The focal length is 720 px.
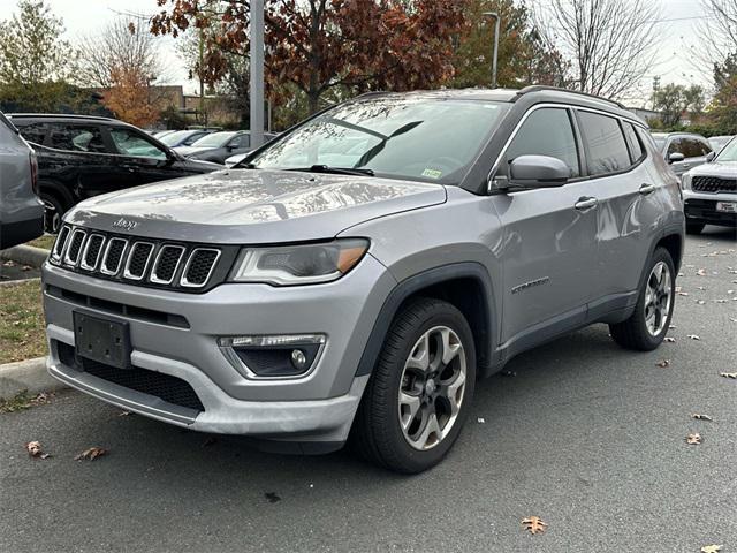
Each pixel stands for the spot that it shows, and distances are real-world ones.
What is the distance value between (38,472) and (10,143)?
141 inches

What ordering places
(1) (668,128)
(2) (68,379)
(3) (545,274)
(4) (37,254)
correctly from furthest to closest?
(1) (668,128) → (4) (37,254) → (3) (545,274) → (2) (68,379)

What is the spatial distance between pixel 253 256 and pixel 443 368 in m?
1.15

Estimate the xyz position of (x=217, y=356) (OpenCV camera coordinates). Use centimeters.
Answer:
(-58, 30, 274)

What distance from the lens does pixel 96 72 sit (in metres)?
42.7

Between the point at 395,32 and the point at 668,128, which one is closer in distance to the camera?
the point at 395,32

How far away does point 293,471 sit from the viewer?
337 centimetres

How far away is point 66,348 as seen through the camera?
3326 millimetres

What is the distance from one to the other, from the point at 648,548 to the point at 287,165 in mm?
2786

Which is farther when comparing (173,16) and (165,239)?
(173,16)

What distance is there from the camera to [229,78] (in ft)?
112

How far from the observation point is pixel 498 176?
12.2 feet

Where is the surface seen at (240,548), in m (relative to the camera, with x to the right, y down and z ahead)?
(-0.49, 1.04, 2.74)

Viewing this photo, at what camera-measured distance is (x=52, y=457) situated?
3.47 meters

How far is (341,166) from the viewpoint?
402cm

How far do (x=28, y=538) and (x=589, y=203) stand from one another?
340cm

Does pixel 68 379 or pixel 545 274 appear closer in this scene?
pixel 68 379

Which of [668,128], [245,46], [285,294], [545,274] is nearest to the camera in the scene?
[285,294]

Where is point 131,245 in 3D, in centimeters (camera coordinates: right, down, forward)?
(-98, -13, 297)

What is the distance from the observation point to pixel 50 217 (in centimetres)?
913

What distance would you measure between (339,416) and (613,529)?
1222 millimetres

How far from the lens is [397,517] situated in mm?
2982

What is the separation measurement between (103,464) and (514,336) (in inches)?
85.4
